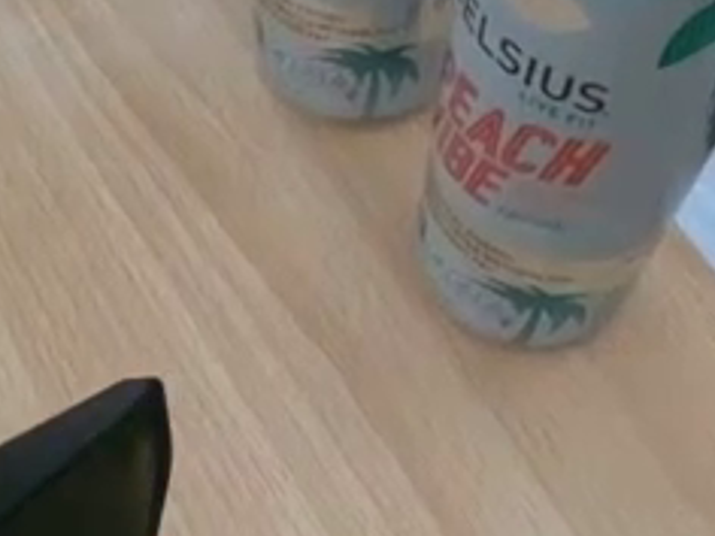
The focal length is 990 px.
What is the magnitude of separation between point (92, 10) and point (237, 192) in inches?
3.09

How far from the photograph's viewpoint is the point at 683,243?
0.869 feet

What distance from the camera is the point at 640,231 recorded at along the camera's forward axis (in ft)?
0.655

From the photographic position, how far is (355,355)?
245mm

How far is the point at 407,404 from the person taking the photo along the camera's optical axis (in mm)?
238

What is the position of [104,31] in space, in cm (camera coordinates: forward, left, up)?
(29.2, 7.4, 6.9)

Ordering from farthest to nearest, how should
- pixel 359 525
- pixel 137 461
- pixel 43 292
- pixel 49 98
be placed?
pixel 49 98 → pixel 43 292 → pixel 359 525 → pixel 137 461

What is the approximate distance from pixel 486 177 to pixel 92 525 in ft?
0.421

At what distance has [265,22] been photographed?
0.865 ft

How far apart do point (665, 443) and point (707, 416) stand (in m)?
0.014

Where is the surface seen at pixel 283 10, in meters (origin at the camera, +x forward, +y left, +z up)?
(0.249, 0.018, 0.065)

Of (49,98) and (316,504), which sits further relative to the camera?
(49,98)

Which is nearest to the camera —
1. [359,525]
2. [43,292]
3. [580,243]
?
[580,243]

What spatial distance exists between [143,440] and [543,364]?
161 millimetres

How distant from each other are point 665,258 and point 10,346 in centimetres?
16.9

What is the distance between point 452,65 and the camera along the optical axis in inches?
7.65

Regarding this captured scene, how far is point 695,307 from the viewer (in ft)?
0.831

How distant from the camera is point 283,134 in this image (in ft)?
0.909

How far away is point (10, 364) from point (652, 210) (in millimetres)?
154

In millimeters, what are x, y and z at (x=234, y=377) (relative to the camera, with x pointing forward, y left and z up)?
(241, 29, -26)

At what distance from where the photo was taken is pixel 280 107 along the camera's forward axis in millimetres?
281

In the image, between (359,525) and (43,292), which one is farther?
(43,292)

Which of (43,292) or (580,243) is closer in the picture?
(580,243)
